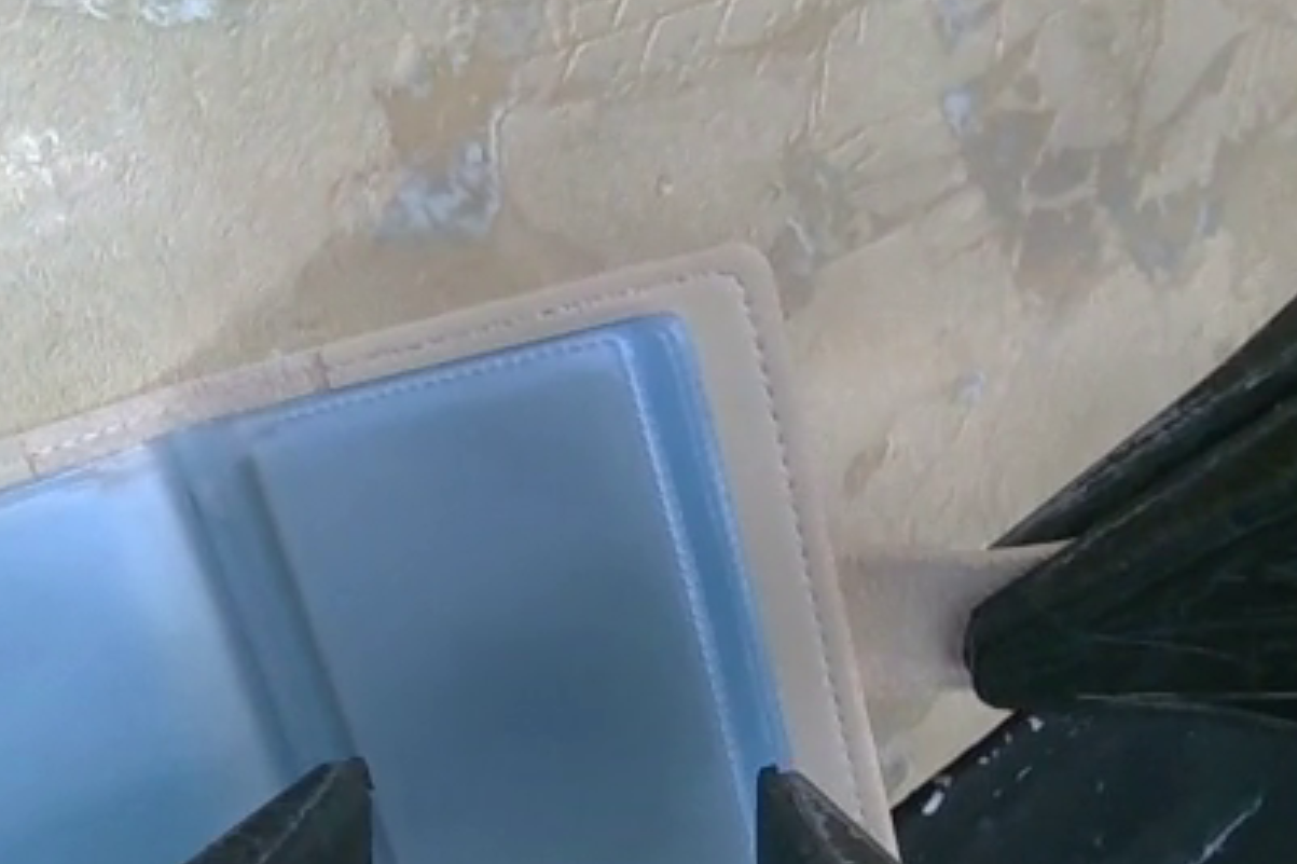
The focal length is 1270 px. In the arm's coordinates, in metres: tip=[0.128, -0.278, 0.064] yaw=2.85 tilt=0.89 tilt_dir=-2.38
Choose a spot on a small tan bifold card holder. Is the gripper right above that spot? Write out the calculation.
Small tan bifold card holder: at (496, 551)
Where the gripper would land: (449, 744)
Offset right in the picture ~ 0.005 m
Offset up in the picture ~ 0.026 m
Picture right, in the arm's axes = (cos(yaw), sin(yaw)) = (cos(2.85), sin(2.85)) = (-0.958, 0.287)
Picture up, in the arm's axes = (-sin(yaw), cos(yaw)) = (-0.287, -0.958)
Move = offset right * picture right + offset up * picture up = 0.005 * (-0.958, 0.287) + 0.026 * (-0.287, -0.958) = (-0.012, -0.023) m
New position = tip + move = (0.128, -0.278) + (-0.012, -0.023) = (0.116, -0.301) m
Length of the move = sqrt((-0.012)**2 + (-0.023)**2) = 0.026 m
Lined up (within 0.02 m)? 0.026 >= 0.02, so no
